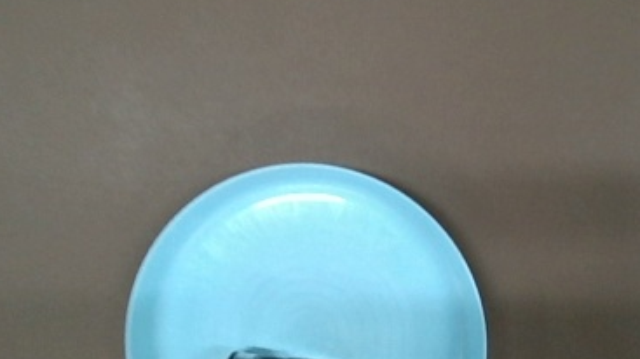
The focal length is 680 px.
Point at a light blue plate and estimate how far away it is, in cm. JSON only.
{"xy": [302, 260], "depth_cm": 36.1}
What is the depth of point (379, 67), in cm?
35.9
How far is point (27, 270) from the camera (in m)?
0.375
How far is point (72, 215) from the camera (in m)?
0.372
